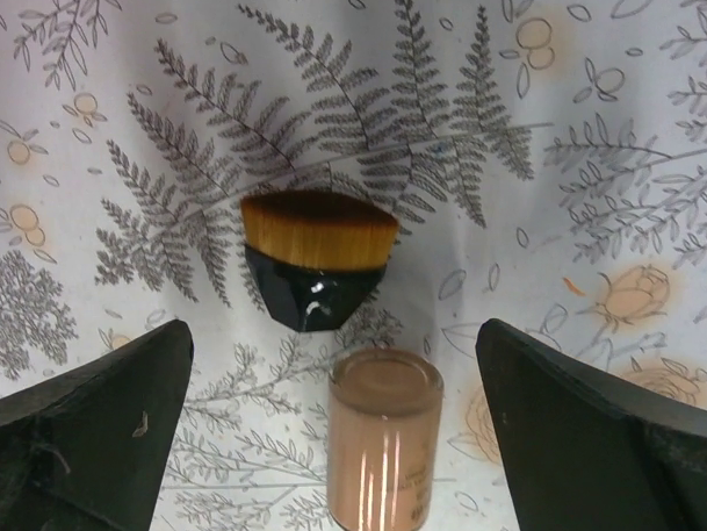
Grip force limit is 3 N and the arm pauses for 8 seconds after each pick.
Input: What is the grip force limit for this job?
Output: 3 N
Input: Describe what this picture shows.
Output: Two dark gripper fingers reach over a pale surface printed with ferns and flowers, where a short black brush with brown bristles lies near a bottle of beige liquid.
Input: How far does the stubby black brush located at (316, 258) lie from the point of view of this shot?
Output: 141 mm.
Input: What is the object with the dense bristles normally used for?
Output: It is normally used for applying and blending makeup.
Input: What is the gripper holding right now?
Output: Nothing
